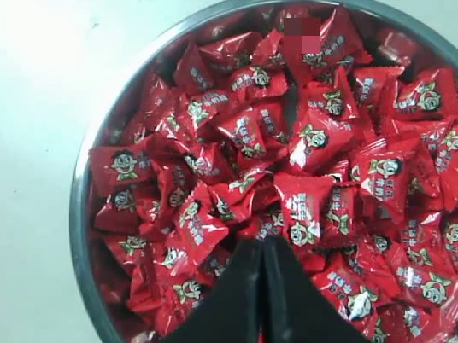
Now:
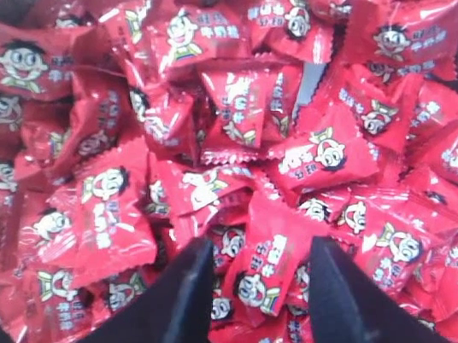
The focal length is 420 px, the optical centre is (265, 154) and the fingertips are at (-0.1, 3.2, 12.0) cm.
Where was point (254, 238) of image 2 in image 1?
[286, 202]
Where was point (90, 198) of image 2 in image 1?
[184, 223]
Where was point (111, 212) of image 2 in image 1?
[197, 223]
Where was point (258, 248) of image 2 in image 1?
[290, 206]
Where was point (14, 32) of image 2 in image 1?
[114, 148]
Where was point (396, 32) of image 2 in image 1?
[312, 51]
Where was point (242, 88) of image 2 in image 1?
[240, 123]
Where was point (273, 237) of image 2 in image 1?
[296, 196]
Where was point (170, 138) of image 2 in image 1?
[213, 169]
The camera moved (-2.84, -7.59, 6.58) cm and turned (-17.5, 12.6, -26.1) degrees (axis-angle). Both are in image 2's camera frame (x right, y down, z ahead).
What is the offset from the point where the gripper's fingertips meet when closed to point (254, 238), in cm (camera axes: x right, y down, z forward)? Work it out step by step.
Match in image 1: (286, 202)
Lens distortion: small
Without the rotation = (286, 202) rotated by (17.5, -12.6, 26.1) degrees = (201, 59)
Shift in y = 59 − 238 = -179 px
Pixels from centre = 59 − 154 = -95 px
Depth = (focal length × move down − pixels from centre × move ahead) ÷ shift = (420 × (-7.59) − (-95) × 6.58) ÷ (-179) = (-3187.8 − (-625.1)) ÷ (-179) = -2562.7 ÷ (-179) = 14.3 cm
Right of the camera = (x − centre x) × depth ÷ focal length = (254 − 265) × 14.3 ÷ 420 = -0.4 cm
Down from the camera = (y − centre y) × depth ÷ focal length = (238 − 154) × 14.3 ÷ 420 = 2.9 cm
From the fingertips = (right, down, depth) − fingertips = (-0.4, 2.9, 14.3) − (-0.1, 3.2, 12.0) = (-0.3, -0.3, 2.3) cm
Is that point where the fingertips would close? no
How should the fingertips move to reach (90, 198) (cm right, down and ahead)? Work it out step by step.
Match in image 1: (184, 223)
Lens distortion: small
Without the rotation = (184, 223) rotated by (17.5, -12.6, 26.1) degrees = (89, 29)
Shift in y = 29 − 198 = -169 px
Pixels from centre = 29 − 154 = -125 px
Depth = (focal length × move down − pixels from centre × move ahead) ÷ shift = (420 × (-7.59) − (-125) × 6.58) ÷ (-169) = (-3187.8 − (-822.5)) ÷ (-169) = -2365.3 ÷ (-169) = 14.0 cm
Right of the camera = (x − centre x) × depth ÷ focal length = (90 − 265) × 14.0 ÷ 420 = -5.8 cm
Down from the camera = (y − centre y) × depth ÷ focal length = (198 − 154) × 14.0 ÷ 420 = 1.5 cm
From the fingertips = (right, down, depth) − fingertips = (-5.8, 1.5, 14.0) − (-0.1, 3.2, 12.0) = (-5.7, -1.7, 2.0) cm
Is that point where the fingertips would close? no
